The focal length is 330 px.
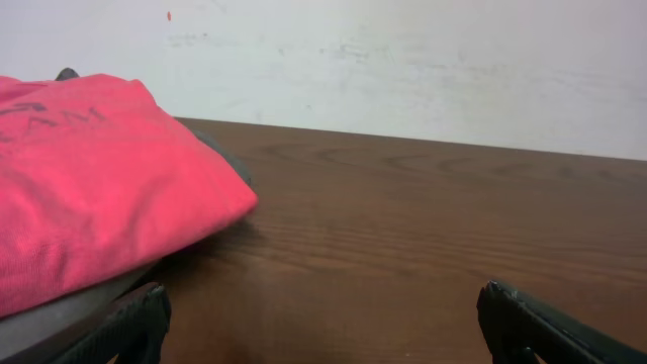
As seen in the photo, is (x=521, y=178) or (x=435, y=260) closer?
(x=435, y=260)

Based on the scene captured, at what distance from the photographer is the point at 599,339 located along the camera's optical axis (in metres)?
0.064

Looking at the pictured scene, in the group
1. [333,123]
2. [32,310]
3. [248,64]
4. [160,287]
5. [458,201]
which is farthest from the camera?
[333,123]

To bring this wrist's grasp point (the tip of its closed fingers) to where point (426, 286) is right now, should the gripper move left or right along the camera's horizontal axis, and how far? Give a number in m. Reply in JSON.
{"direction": "right", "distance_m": 0.100}

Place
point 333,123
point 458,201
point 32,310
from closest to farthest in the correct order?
point 32,310 < point 458,201 < point 333,123

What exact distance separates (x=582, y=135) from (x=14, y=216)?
0.854 m

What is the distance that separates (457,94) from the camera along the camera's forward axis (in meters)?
0.598

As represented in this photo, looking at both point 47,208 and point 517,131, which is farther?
point 517,131

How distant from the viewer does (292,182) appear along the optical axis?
45.4 cm

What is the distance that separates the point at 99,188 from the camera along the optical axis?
204 millimetres

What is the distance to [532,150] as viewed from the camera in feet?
2.205

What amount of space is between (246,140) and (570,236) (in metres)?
0.491

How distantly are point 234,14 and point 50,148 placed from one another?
383mm

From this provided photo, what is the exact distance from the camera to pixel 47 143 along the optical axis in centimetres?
21.3

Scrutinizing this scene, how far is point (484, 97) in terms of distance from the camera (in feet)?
1.982

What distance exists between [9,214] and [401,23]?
0.535 metres

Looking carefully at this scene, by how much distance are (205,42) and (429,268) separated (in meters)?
0.472

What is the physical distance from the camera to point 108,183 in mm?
208

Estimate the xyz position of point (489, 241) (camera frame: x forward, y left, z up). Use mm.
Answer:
(396, -199, -71)

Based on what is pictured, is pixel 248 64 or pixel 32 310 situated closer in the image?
pixel 32 310

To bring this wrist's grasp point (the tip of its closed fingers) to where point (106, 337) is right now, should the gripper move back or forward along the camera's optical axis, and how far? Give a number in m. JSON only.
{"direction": "back", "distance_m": 0.027}

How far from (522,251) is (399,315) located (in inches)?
7.83

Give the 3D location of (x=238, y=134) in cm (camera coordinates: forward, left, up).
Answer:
(55.7, 14.9, 8.1)

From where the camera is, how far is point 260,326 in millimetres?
266

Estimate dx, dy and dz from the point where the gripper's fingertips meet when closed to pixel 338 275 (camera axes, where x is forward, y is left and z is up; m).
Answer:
(0.226, -0.013, -0.057)

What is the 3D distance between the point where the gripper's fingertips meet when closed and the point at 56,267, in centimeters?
16.7

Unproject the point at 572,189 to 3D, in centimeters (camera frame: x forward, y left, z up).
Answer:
(54.4, -41.3, -1.1)
